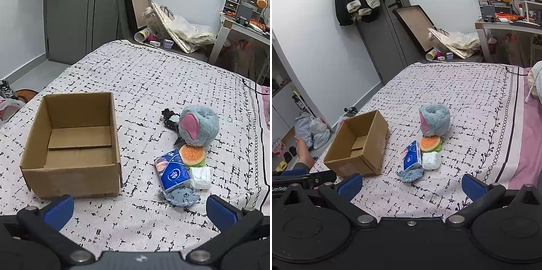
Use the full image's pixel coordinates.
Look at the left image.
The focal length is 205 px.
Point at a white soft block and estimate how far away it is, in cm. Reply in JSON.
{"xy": [201, 177], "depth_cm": 35.6}
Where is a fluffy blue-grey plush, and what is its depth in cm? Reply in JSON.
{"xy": [198, 125], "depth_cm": 37.6}
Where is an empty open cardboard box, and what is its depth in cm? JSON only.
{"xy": [73, 146], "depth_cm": 41.7}
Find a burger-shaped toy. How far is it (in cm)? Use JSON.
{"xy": [192, 154], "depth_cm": 39.2}
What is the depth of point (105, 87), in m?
0.583
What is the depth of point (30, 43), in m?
1.344
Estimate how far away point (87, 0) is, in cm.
116.9
